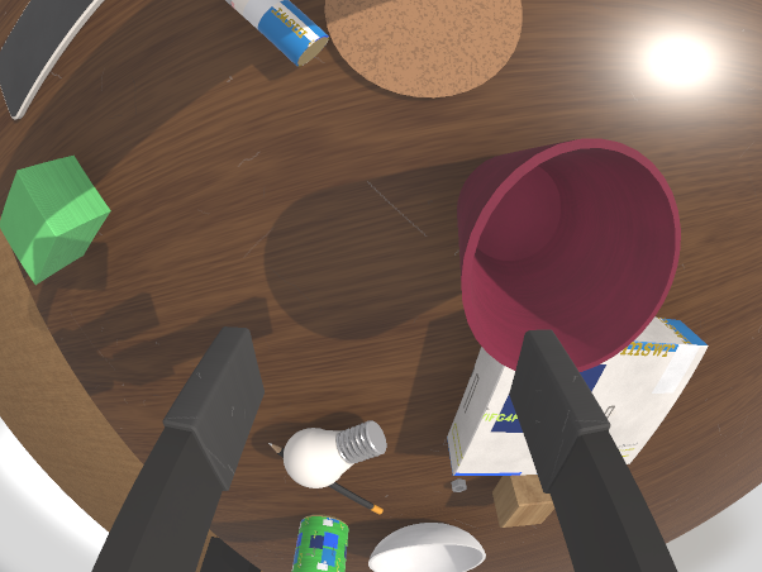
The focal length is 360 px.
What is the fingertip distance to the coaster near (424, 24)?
The fingertips are 15.5 cm from the coaster.
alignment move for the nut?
Jog 6.3 cm to the right and 22.5 cm down.
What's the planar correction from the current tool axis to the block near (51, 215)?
The offset is 19.2 cm to the left and 3.6 cm up.
